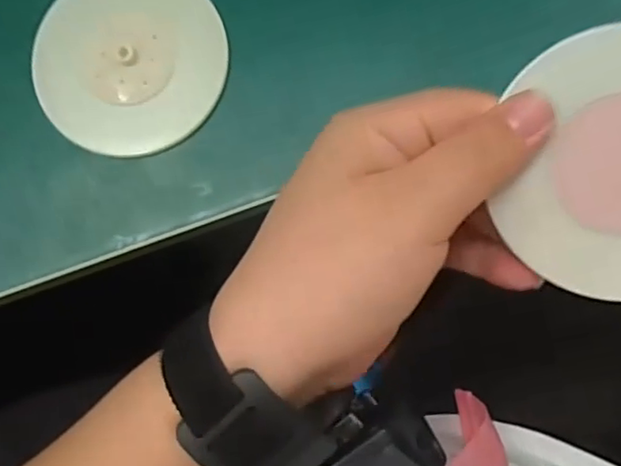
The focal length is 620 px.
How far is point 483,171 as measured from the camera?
194mm

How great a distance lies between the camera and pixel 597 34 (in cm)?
20.3

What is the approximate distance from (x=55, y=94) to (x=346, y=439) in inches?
7.53

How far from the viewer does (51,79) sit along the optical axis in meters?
0.273

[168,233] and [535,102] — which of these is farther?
[168,233]

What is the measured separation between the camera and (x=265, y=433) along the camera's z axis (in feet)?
0.627

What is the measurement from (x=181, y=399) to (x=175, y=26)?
167 mm

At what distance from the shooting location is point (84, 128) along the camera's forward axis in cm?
27.2

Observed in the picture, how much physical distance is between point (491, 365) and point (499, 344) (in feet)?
0.084

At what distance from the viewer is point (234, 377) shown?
18.8 centimetres

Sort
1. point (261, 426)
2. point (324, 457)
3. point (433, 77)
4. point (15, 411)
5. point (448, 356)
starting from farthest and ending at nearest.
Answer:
1. point (448, 356)
2. point (15, 411)
3. point (433, 77)
4. point (324, 457)
5. point (261, 426)

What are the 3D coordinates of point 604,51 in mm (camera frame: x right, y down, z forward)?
(96, -59, 204)

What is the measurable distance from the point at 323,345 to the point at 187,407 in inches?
1.89

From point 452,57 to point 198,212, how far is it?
15.6cm

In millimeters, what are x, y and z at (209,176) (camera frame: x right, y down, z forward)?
(-45, -25, 272)

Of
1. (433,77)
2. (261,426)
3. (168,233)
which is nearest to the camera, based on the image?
(261,426)

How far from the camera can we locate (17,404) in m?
0.482

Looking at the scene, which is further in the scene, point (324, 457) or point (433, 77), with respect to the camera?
point (433, 77)

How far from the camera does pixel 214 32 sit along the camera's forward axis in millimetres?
275

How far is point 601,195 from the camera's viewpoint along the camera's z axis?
0.687ft

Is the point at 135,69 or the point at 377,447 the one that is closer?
the point at 377,447

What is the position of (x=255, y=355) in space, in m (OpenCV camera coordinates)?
(-0.017, 0.038, 0.188)
